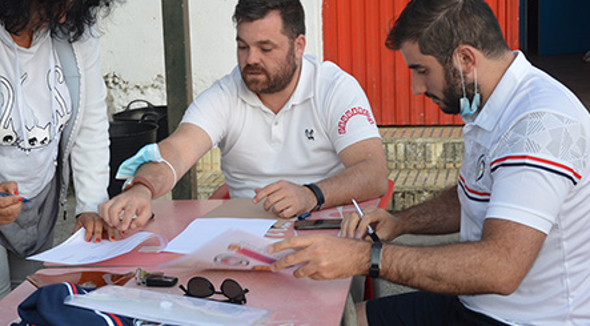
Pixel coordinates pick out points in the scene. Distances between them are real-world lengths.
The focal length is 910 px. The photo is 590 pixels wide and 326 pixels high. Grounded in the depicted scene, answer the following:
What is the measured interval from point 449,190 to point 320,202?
1.37ft

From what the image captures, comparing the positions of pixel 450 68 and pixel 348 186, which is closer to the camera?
pixel 450 68

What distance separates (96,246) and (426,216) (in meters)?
0.99

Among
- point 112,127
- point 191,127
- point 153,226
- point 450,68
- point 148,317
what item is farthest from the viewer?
point 112,127

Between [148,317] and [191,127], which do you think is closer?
[148,317]

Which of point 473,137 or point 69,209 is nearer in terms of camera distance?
point 473,137

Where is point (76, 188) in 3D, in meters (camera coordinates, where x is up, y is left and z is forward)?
(-0.08, 0.70, 2.88)

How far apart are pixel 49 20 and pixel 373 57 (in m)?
4.31

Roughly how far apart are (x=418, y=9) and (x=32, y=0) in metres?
1.02

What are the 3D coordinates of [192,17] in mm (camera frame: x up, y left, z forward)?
(1024, 726, 6434)

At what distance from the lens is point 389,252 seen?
2161 mm

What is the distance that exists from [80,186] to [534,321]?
145 cm

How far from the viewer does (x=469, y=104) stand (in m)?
2.38

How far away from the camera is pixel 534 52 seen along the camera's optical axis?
43.8 feet

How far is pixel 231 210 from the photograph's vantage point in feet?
9.81

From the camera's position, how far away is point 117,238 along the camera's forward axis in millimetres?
2664

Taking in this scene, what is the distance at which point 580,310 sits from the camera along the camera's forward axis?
219cm

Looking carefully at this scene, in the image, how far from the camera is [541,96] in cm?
220

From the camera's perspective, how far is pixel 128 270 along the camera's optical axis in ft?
7.63

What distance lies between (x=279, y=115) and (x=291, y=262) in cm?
134

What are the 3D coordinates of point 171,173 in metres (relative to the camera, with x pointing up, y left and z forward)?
(-0.04, 0.44, 3.18)

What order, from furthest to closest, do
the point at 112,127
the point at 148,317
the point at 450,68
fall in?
the point at 112,127 → the point at 450,68 → the point at 148,317

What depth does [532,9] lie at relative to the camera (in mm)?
13629
